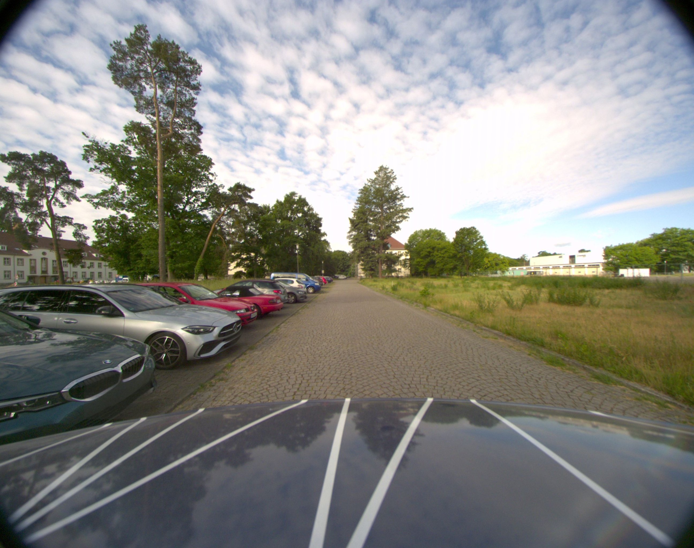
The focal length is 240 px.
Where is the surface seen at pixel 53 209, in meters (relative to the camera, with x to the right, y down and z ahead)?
(-46.45, -10.65, 38.40)

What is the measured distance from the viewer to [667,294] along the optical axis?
35.5 feet

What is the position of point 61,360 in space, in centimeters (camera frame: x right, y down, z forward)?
(-299, 87, 254)

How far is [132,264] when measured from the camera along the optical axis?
58234 millimetres

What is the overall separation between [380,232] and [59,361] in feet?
192

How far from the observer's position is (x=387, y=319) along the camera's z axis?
28.5 ft

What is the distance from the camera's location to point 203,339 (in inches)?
171

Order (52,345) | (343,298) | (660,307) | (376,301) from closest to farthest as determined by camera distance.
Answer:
1. (52,345)
2. (660,307)
3. (376,301)
4. (343,298)

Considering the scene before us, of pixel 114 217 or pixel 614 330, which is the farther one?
pixel 114 217

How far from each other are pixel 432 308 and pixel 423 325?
353cm

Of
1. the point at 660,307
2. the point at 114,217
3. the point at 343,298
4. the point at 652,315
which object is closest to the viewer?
the point at 652,315

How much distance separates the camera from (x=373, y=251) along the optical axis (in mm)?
65120

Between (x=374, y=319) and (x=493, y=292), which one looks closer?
(x=374, y=319)

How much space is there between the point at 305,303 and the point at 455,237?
4514cm

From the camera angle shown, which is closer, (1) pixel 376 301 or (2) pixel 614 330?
(2) pixel 614 330

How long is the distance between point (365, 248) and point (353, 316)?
55563 mm

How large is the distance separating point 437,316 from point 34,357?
9.90 meters

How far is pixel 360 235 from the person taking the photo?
63622 mm

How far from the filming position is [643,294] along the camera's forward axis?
11.5m

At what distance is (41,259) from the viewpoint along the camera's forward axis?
7750 cm

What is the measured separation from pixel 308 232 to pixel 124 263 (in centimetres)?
4414

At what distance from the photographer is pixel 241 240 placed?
156 feet

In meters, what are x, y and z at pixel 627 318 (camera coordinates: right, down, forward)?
(8.51, 1.26, 7.43)
